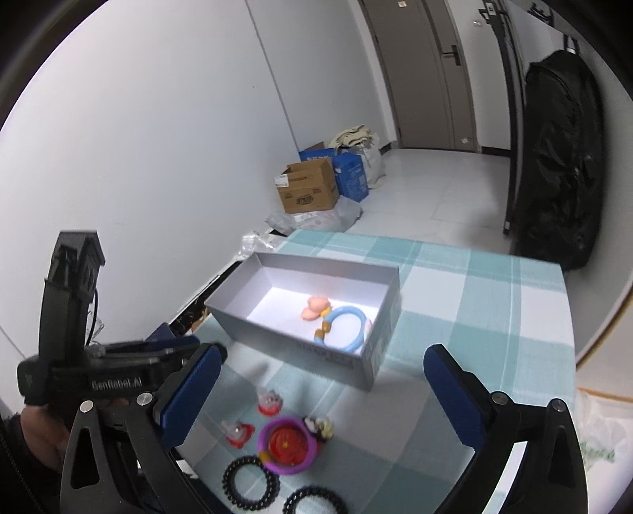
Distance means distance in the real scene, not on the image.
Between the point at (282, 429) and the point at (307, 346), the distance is 3.1 inches.
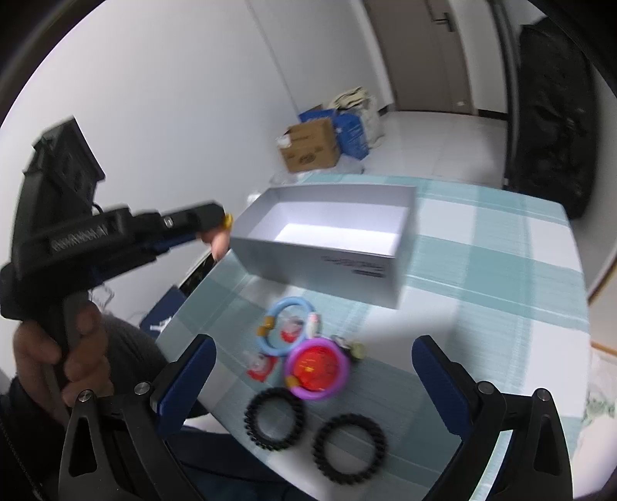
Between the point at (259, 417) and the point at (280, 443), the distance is 1.2 inches.
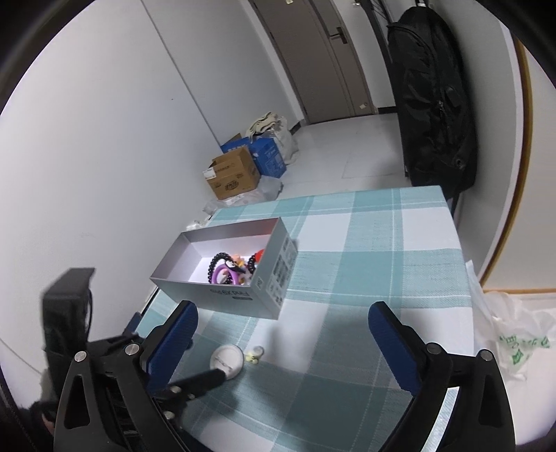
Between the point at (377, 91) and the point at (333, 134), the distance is 31.2 inches.
